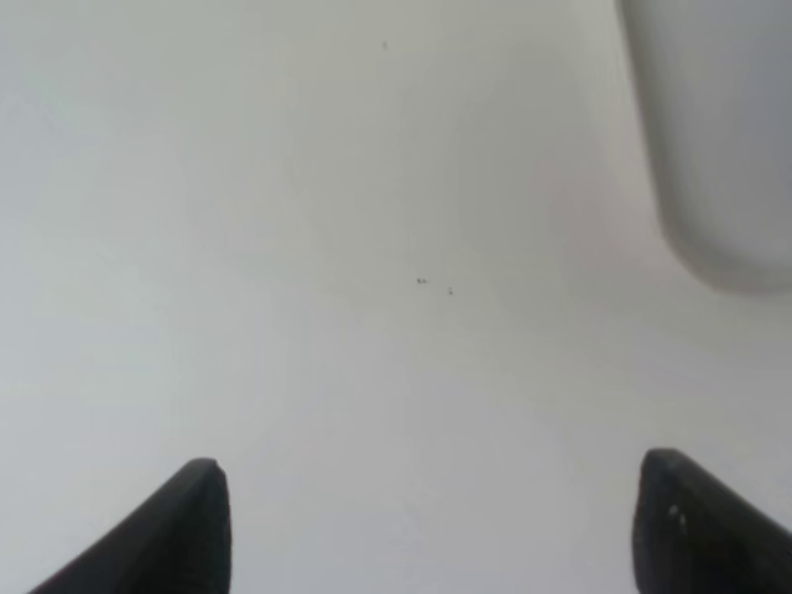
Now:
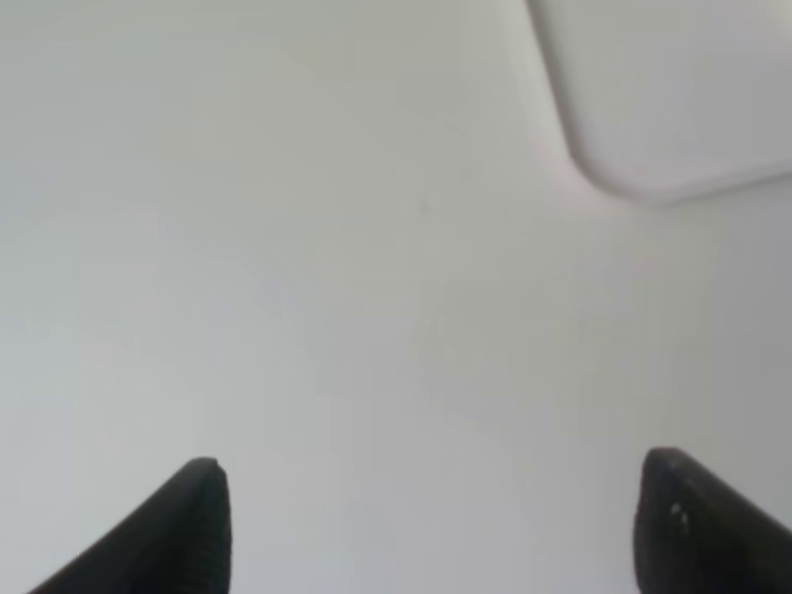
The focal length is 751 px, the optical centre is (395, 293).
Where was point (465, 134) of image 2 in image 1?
[460, 179]
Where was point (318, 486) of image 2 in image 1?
out of view
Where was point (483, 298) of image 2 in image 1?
[492, 429]
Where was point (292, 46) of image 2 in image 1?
[165, 31]
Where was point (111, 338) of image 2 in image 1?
out of view
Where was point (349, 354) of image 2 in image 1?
[302, 511]
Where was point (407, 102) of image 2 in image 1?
[365, 127]
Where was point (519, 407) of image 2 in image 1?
[543, 574]
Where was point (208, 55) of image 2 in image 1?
[24, 50]
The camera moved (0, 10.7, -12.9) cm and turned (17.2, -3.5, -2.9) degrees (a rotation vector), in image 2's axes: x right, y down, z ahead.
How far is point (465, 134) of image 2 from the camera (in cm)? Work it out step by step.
Match in image 1: (460, 179)
Lens distortion: small
Corrected for the turn = (460, 179) rotated by (-17.2, 3.5, 2.9) degrees = (507, 411)
Parallax in y = 411 - 134 = 277 px
Pixels from centre = 411 - 293 = 118 px
Depth = (focal length × move down - pixels from centre × move ahead) / parallax = (751 × 10.7 - 118 × (-12.9)) / 277 = (8035.7 - (-1522.2)) / 277 = 9557.9 / 277 = 34.5 cm
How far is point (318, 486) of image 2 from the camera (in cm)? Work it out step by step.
Match in image 1: out of view, so can't triangulate
Depth ≈ 33.0 cm
